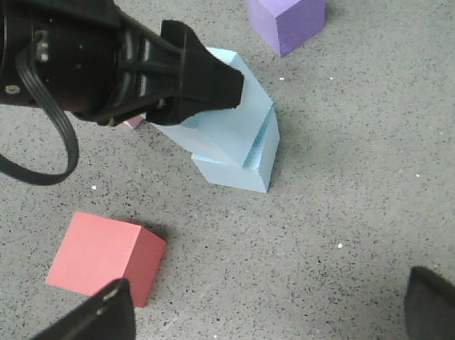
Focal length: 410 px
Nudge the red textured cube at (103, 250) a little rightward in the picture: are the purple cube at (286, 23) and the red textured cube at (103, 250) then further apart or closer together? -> closer together
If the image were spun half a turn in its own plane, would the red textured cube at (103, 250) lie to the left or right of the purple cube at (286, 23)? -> right
